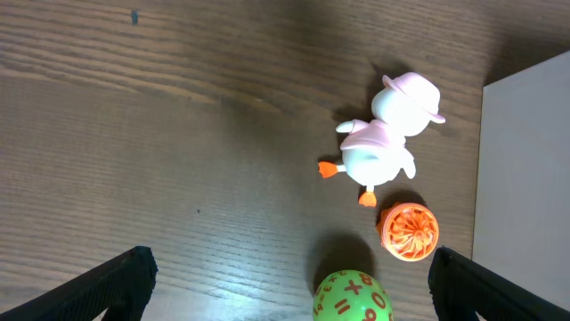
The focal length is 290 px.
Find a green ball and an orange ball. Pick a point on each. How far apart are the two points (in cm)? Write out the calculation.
Green ball: at (353, 299), depth ≈ 21.8 cm
Orange ball: at (409, 231), depth ≈ 25.6 cm
Difference in the image plane ≈ 7.2 cm
Depth difference = 25.6 − 21.8 = 3.8 cm
Total distance = √(difference in the image plane² + depth difference²) = √(7.2² + 3.8²) = 8.1 cm
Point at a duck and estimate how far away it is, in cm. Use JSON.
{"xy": [384, 142], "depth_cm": 23.8}
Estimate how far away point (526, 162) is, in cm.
23.5
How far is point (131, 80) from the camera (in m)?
0.275
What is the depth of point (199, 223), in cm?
27.1
